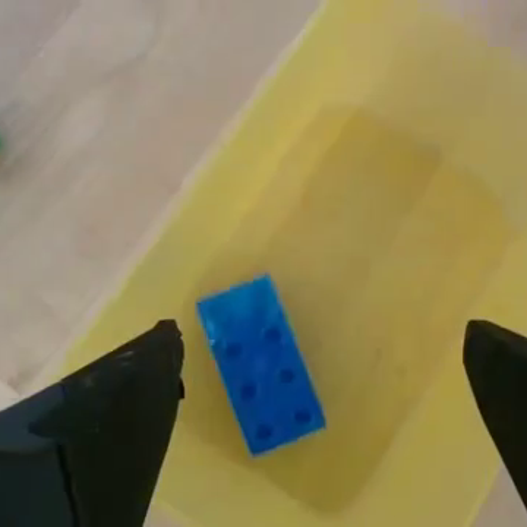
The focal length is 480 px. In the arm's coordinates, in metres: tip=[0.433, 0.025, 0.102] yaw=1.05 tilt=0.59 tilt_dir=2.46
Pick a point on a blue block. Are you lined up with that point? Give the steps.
Blue block: at (249, 331)
Where the gripper would land: (286, 362)
Gap right in the image ~ -0.015 m
Gap up in the image ~ 0.012 m
Image right, in the arm's axes = (cos(yaw), sin(yaw)) = (cos(1.05), sin(1.05)) = (0.498, 0.867)
Image up, in the arm's axes = (-sin(yaw), cos(yaw)) = (-0.867, 0.498)
Move = gap right * image right + gap up * image up = -0.015 * (0.498, 0.867) + 0.012 * (-0.867, 0.498) = (-0.018, -0.007) m
Goal = tip + move = (0.433, 0.025) + (-0.018, -0.007) = (0.415, 0.018) m
Length of the move = sqrt((-0.018)**2 + (-0.007)**2) = 0.019 m
Lined up (within 0.02 m)? 0.019 < 0.02, so yes
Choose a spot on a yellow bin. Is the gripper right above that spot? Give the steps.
Yellow bin: at (417, 183)
Where the gripper would land: (286, 362)
Gap right in the image ~ 0.065 m
Gap up in the image ~ 0.084 m
Image right, in the arm's axes = (cos(yaw), sin(yaw)) = (cos(1.05), sin(1.05)) = (0.498, 0.867)
Image up, in the arm's axes = (-sin(yaw), cos(yaw)) = (-0.867, 0.498)
Move = gap right * image right + gap up * image up = 0.065 * (0.498, 0.867) + 0.084 * (-0.867, 0.498) = (-0.040, 0.098) m
Goal = tip + move = (0.433, 0.025) + (-0.040, 0.098) = (0.393, 0.123) m
Length of the move = sqrt((-0.040)**2 + 0.098**2) = 0.106 m
Lined up (within 0.02 m)? 0.106 >= 0.02, so no
